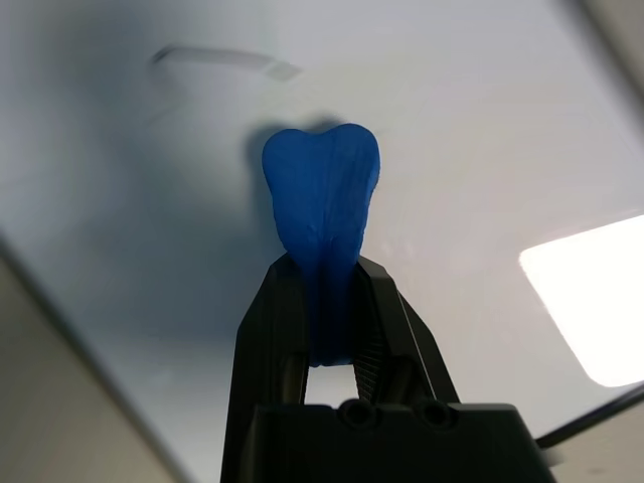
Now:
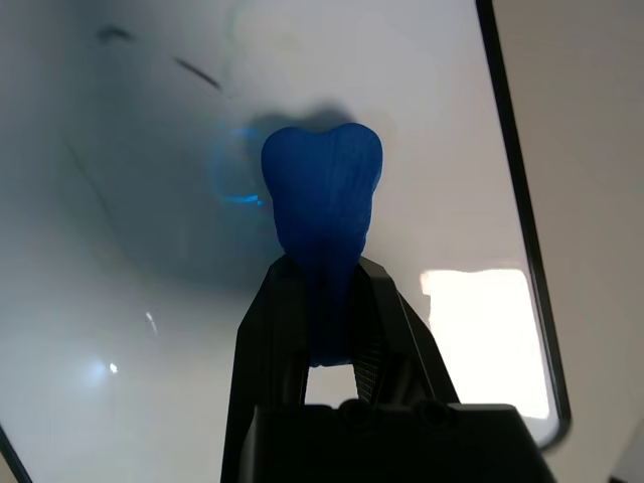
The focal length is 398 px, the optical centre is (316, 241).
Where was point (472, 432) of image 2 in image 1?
on the gripper
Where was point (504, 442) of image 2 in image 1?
on the gripper
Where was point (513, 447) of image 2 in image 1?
on the gripper
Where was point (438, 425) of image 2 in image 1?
on the gripper
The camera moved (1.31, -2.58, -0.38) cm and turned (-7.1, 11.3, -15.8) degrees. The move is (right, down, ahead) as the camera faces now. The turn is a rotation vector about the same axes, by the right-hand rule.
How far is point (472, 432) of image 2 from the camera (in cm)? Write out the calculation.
In image 1: it moves with the camera, so can't triangulate
Estimated depth: about 6.3 cm
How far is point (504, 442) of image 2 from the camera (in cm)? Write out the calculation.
In image 1: it moves with the camera, so can't triangulate
Estimated depth: about 6.3 cm
